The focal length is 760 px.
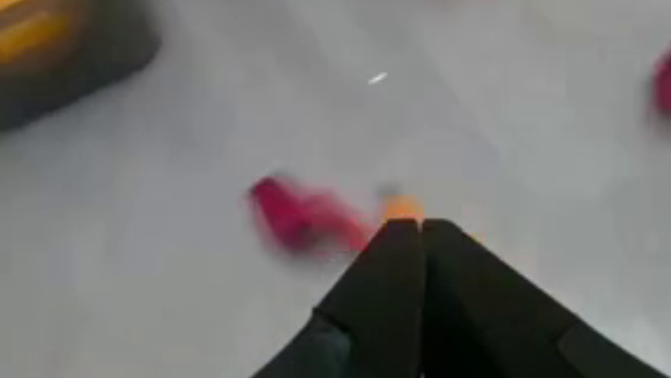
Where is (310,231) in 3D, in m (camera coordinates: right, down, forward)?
(-0.011, 0.018, 0.345)

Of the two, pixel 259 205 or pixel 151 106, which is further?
pixel 151 106

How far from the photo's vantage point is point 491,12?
0.39 metres

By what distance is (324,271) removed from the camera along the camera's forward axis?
341mm

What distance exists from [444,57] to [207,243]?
0.486ft

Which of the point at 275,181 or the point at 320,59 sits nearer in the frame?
the point at 275,181

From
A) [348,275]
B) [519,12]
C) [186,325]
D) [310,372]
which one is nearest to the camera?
[310,372]

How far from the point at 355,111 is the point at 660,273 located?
0.525ft

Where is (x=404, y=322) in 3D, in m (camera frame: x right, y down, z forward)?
(0.007, 0.013, 0.074)

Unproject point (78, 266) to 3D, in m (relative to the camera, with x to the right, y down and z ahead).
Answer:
(-0.125, 0.037, 0.381)

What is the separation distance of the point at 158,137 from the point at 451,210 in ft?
0.54

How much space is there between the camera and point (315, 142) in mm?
379

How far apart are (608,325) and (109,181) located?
0.25 m

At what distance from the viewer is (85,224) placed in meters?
0.39

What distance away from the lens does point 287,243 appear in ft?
1.14

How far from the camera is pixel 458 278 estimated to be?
8.6cm

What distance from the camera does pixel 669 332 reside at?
0.29m

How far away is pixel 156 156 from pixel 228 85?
5.4cm

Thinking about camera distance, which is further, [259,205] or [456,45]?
[456,45]

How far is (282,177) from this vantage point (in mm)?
374

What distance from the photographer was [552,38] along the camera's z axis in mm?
369

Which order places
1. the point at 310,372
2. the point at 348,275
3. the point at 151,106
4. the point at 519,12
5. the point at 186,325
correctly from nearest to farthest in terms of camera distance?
the point at 310,372, the point at 348,275, the point at 186,325, the point at 519,12, the point at 151,106

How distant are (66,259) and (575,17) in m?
0.28
